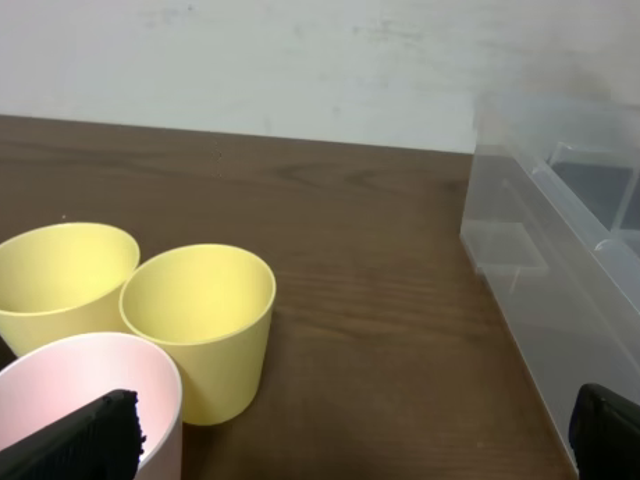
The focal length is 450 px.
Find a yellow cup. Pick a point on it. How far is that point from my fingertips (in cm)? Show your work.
Where the fingertips would meet: at (342, 411), depth: about 9.5 cm
Yellow cup: at (199, 292), depth: about 27.4 cm
Forward = object depth - fingertip depth = 27.4 - 9.5 = 17.9 cm
Right of the fingertips: about -8.9 cm
Down from the fingertips: about -0.9 cm
Straight-line distance = sqrt(forward^2 + right^2 + down^2) = sqrt(17.9^2 + (-8.9)^2 + (-0.9)^2) = 20.0 cm
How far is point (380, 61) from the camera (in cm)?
55.0
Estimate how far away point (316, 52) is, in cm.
54.1
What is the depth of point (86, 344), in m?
0.202
